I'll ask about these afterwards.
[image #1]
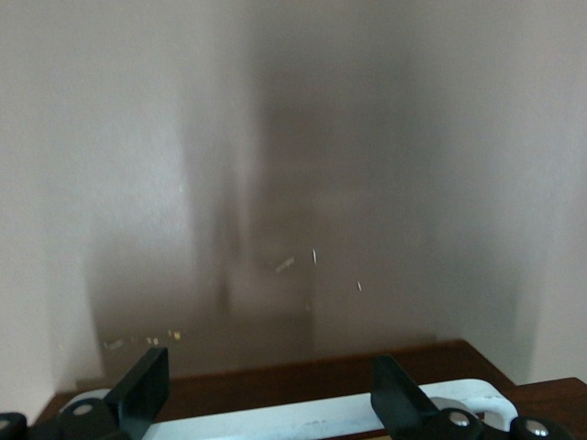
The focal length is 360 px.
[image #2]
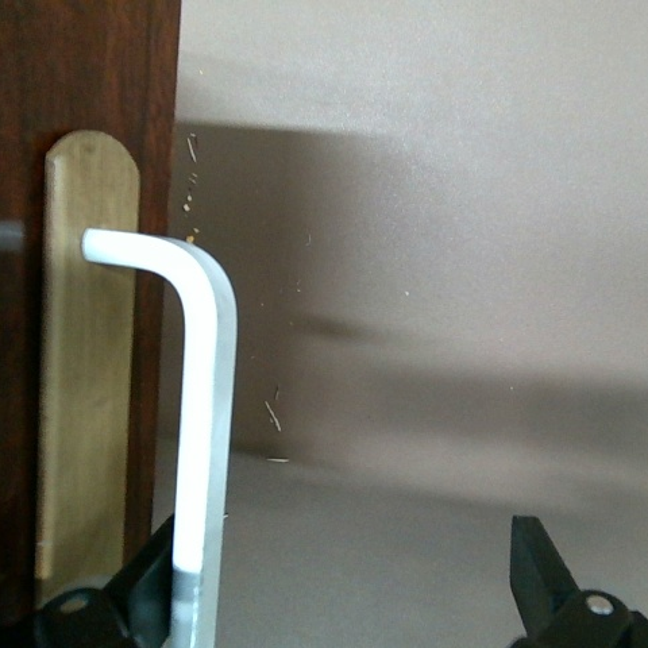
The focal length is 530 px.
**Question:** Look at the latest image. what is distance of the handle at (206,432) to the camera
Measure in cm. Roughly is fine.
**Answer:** about 11 centimeters

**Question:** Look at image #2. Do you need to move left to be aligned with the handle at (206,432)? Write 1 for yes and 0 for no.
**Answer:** 1

